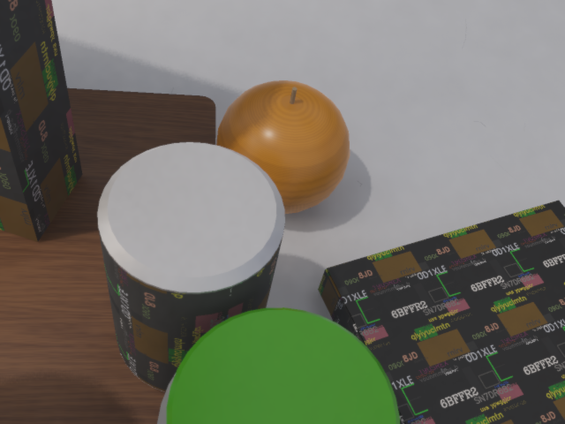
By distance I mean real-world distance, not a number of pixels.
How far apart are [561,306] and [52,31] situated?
11.77 inches

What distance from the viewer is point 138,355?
0.296 m

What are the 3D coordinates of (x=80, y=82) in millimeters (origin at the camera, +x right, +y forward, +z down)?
(-137, 441, -88)

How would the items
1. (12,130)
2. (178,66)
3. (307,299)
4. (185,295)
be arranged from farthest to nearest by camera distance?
(178,66)
(307,299)
(12,130)
(185,295)

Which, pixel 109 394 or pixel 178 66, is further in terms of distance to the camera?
pixel 178 66

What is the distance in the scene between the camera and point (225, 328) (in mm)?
239

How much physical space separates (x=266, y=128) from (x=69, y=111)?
0.349ft

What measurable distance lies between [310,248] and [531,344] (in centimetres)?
13.1

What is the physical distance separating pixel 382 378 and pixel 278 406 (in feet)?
0.132

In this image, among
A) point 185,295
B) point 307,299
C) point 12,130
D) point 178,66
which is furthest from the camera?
point 178,66

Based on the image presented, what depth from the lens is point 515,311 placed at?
13.78 inches

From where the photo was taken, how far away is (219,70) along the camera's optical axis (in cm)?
46.6

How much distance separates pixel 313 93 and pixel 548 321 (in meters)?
0.178

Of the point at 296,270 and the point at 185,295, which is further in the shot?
the point at 296,270

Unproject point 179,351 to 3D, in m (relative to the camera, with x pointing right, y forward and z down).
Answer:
(-0.044, 0.277, 0.059)

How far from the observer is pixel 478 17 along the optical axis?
54.8cm

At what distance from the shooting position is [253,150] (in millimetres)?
346

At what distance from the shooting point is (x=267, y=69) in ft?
1.555

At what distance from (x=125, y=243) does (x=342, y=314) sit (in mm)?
143

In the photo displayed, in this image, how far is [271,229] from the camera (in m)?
0.254

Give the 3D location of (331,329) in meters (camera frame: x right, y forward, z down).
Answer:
(0.019, 0.245, 0.045)

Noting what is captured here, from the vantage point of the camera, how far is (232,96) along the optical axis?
1.483 ft
